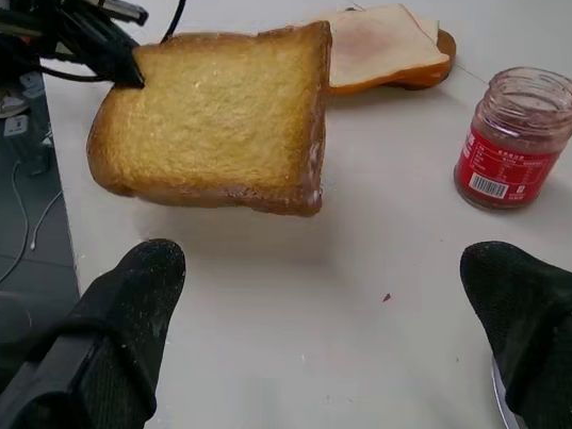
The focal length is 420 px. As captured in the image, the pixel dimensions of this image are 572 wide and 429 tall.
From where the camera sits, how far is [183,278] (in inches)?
3.92

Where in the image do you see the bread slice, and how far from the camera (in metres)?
[212, 118], 0.226 metres

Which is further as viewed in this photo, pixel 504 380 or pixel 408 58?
pixel 408 58

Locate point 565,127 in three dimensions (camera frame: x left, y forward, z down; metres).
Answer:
(-0.168, 0.254, -0.053)

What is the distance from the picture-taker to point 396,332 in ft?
0.786

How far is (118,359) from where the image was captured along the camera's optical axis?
6.6 centimetres

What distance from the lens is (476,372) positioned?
0.735 feet

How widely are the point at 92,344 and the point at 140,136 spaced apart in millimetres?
187

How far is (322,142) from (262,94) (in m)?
0.041

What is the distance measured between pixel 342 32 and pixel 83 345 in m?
0.403

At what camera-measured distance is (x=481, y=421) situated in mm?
208

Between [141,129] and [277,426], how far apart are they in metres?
0.174

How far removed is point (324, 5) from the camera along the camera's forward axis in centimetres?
55.0

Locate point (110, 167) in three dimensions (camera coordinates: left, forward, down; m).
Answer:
(0.096, 0.227, -0.026)

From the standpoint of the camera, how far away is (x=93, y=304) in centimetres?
6.9

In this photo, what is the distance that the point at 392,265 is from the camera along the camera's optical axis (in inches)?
10.59

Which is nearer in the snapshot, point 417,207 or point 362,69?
point 417,207

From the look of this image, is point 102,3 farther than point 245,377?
Yes
